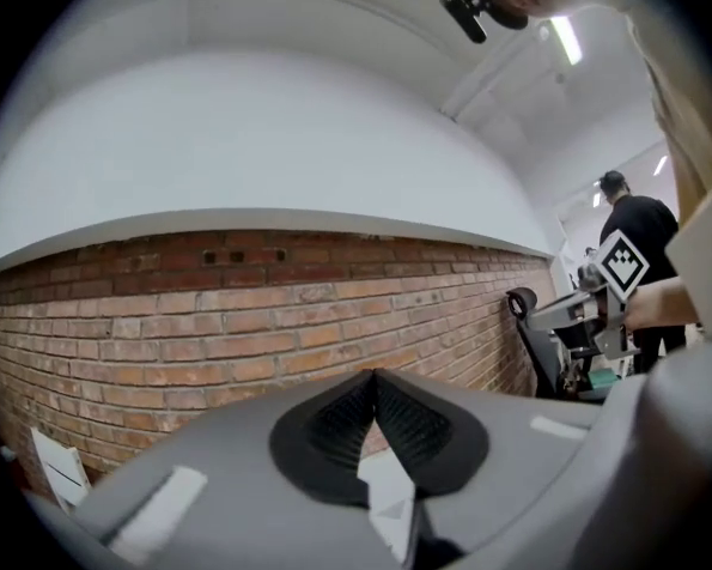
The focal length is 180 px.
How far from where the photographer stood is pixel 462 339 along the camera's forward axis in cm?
65.6

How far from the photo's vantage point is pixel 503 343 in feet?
2.507

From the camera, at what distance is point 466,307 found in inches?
28.16

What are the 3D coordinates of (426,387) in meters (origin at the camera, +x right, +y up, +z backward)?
(0.035, -0.051, -0.079)

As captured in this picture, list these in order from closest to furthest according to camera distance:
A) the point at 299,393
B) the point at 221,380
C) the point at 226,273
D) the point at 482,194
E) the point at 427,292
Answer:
the point at 299,393
the point at 221,380
the point at 226,273
the point at 427,292
the point at 482,194

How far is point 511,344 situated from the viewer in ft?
2.613

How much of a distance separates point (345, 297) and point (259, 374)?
307mm

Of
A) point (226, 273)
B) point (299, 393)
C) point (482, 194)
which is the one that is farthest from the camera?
point (482, 194)

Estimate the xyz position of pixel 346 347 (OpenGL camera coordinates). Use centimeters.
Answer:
(-2.7, -17.5, -48.5)

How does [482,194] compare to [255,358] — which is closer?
[255,358]

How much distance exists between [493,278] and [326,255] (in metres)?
0.953

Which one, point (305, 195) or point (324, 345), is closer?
point (305, 195)

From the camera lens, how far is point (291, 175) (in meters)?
0.401

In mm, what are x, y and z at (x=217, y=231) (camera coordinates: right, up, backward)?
(-395, 149, -431)

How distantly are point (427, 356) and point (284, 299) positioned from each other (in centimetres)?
49.8

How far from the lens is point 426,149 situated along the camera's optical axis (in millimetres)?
734

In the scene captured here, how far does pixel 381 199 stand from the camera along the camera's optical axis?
1.621ft

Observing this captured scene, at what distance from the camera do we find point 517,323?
673mm

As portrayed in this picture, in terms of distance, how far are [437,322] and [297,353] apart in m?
0.496

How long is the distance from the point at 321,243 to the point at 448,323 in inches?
21.94

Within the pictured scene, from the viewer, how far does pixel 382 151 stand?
576mm

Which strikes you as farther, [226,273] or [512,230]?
[512,230]

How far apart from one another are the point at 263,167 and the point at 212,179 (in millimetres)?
128
